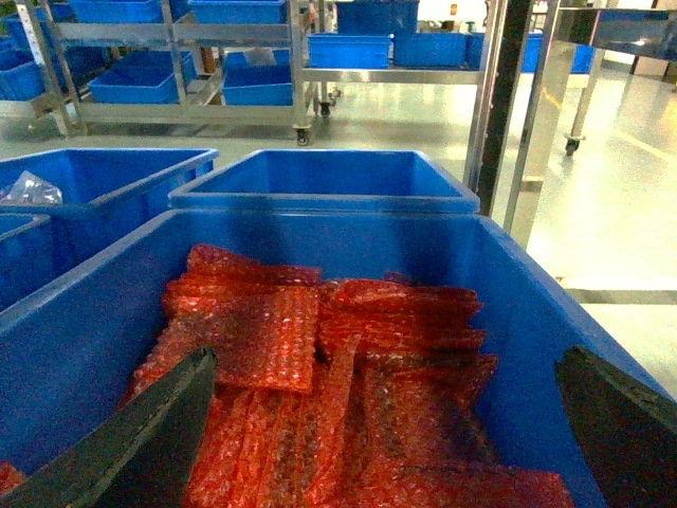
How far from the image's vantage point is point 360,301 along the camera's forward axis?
1.254ft

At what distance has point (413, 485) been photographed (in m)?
0.221

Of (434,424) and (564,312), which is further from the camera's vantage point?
(434,424)

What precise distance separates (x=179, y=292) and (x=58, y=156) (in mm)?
692

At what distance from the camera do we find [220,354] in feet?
1.101

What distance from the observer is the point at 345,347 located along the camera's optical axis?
0.346m

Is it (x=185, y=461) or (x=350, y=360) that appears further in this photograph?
(x=350, y=360)

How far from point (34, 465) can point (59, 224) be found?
0.306 metres

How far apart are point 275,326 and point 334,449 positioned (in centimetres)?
13.3

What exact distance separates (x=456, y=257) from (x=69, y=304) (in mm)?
363

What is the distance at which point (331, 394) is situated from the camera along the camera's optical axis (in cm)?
29.7

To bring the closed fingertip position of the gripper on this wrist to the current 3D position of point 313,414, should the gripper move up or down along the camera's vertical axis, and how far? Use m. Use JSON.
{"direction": "down", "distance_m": 0.082}

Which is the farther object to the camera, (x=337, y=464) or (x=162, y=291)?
(x=162, y=291)

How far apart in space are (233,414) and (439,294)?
211 millimetres

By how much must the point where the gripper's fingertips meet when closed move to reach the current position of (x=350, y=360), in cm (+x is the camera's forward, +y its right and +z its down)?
(22.9, -0.5, 5.3)

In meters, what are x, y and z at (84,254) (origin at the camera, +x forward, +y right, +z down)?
(0.496, -0.304, -0.010)

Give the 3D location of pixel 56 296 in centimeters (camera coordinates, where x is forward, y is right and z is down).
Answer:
(27.0, -18.3, 2.2)

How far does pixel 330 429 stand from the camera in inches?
10.33

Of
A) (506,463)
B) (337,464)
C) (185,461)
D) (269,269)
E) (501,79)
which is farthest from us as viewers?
(501,79)

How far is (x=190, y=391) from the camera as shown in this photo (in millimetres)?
84

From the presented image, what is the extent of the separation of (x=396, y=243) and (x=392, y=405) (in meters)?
0.198

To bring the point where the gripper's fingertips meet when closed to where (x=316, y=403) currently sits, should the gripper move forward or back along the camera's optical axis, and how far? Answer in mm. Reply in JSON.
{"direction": "forward", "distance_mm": 205}

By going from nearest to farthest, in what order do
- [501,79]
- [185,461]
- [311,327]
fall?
[185,461] < [311,327] < [501,79]

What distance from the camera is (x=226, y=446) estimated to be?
25.3 centimetres

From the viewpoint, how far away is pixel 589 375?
0.090m

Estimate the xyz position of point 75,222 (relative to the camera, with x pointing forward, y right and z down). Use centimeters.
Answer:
(48.0, -30.4, -4.6)

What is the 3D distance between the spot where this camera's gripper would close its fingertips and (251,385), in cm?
22.6
